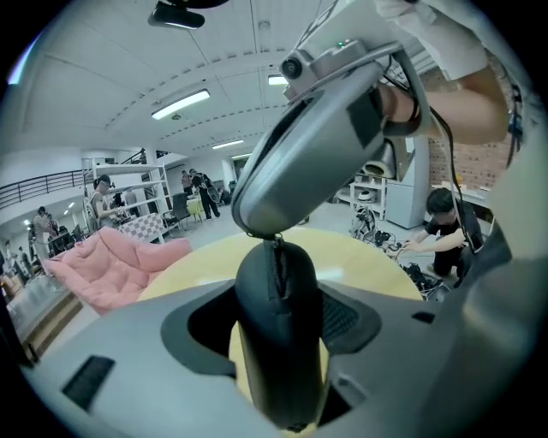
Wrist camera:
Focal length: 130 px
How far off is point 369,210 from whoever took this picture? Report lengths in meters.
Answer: It's roughly 1.597 m from the lens.
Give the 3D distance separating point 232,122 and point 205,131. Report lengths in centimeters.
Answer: Just about 95.0 cm.
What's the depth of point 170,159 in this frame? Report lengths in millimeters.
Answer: 4245 mm.
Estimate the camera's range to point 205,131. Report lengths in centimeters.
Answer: 342.0 cm.
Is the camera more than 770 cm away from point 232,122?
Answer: No.
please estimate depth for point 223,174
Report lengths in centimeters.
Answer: Estimated at 478.8 cm.
